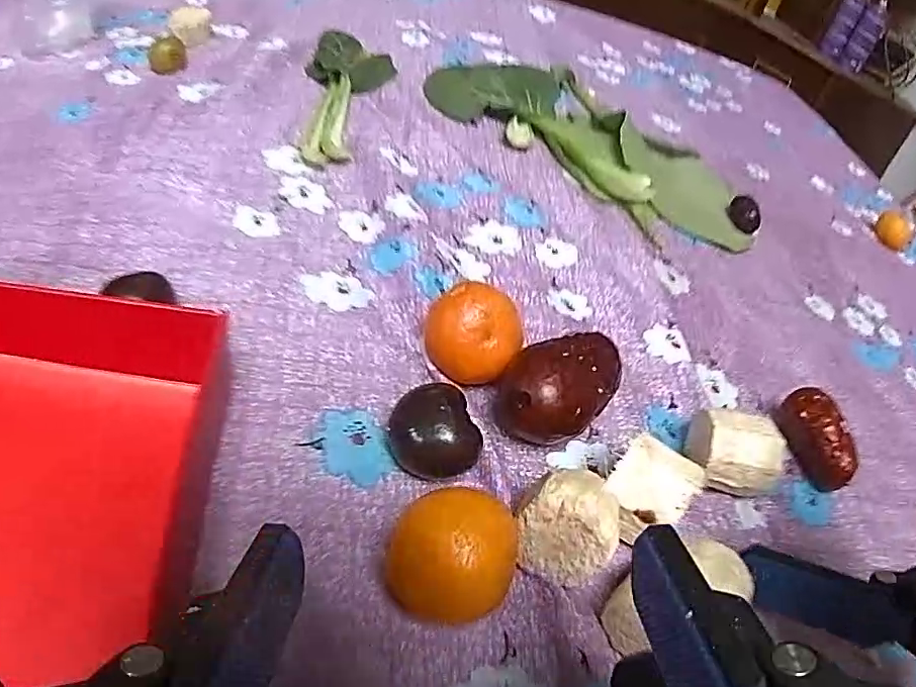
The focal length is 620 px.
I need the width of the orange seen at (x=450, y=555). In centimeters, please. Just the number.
3.1

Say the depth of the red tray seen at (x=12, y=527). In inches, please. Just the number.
5.3

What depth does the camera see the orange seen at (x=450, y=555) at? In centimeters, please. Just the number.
13.9

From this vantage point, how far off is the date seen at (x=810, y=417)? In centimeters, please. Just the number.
22.5

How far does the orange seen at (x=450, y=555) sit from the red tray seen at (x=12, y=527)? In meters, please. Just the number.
0.123

